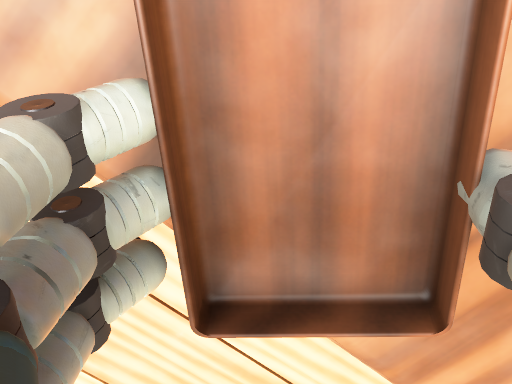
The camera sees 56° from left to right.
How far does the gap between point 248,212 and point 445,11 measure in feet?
0.370

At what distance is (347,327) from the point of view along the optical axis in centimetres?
22.7

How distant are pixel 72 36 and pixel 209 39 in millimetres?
77

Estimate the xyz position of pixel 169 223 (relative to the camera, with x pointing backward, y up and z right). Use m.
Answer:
(-0.275, -0.018, -0.049)

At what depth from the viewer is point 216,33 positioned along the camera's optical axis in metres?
0.182

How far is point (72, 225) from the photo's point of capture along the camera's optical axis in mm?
164

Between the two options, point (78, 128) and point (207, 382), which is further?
point (207, 382)

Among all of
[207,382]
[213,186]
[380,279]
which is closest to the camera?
[213,186]

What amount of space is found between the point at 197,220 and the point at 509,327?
0.724 feet

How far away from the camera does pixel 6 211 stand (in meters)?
0.123

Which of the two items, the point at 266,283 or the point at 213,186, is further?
the point at 266,283

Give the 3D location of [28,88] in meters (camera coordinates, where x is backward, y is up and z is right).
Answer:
(-0.234, 0.050, -0.109)

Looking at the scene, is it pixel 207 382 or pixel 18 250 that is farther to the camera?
pixel 207 382

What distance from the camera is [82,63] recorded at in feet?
0.747

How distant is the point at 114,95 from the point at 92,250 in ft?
0.176

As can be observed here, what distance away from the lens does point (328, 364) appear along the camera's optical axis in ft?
3.177

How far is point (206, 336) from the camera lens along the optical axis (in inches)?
9.03

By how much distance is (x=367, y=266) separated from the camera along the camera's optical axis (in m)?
0.233

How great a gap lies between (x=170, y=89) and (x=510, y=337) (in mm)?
271

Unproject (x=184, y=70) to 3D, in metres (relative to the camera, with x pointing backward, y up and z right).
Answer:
(-0.190, 0.047, -0.028)

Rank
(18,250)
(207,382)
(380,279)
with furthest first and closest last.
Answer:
(207,382) → (380,279) → (18,250)

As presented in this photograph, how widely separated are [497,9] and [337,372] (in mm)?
929

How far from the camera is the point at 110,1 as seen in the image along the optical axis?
21.4cm
